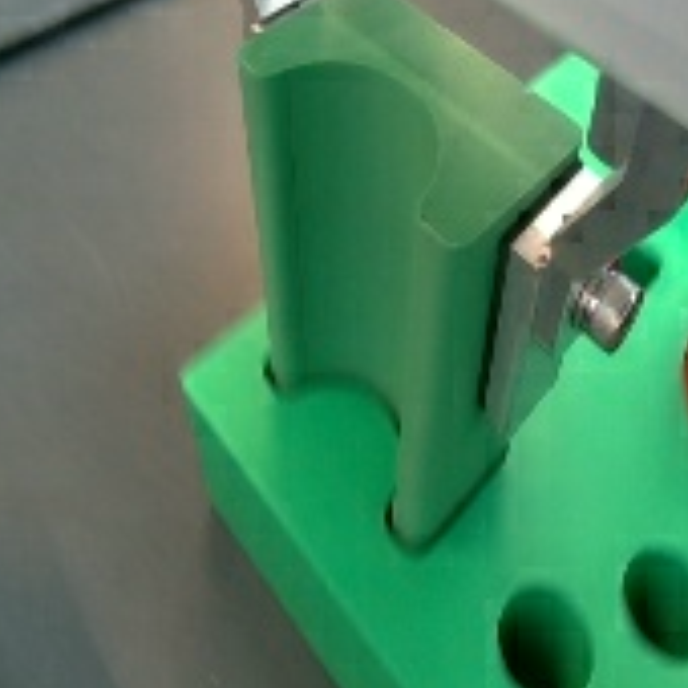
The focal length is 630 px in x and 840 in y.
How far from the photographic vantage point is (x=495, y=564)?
14.6 centimetres

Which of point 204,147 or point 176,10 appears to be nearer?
point 204,147

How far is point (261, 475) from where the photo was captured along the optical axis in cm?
15.9

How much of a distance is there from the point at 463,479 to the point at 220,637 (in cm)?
8.8

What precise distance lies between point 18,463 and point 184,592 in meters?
0.07

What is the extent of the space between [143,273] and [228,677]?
0.439ft

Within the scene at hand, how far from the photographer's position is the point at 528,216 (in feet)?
0.38

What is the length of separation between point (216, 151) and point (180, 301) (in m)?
0.07

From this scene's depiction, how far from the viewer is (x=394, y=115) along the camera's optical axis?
13.2 cm

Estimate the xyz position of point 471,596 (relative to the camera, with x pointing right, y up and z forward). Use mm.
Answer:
(30, -44, 142)

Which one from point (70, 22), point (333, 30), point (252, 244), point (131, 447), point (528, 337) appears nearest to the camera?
point (528, 337)

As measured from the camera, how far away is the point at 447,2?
0.37 m

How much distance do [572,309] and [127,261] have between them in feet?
0.66

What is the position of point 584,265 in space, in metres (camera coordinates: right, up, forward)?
(0.042, 0.010, 0.108)

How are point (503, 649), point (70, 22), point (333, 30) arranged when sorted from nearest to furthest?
point (333, 30), point (503, 649), point (70, 22)

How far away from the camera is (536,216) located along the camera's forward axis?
11.4 centimetres

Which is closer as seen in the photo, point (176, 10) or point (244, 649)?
point (244, 649)

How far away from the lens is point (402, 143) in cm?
13.3

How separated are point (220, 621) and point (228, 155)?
170 millimetres

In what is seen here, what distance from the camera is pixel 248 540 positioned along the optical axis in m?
0.19

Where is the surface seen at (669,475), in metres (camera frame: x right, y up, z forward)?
(0.085, -0.026, 0.158)

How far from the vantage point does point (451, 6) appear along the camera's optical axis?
0.37 metres

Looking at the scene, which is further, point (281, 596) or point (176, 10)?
point (176, 10)
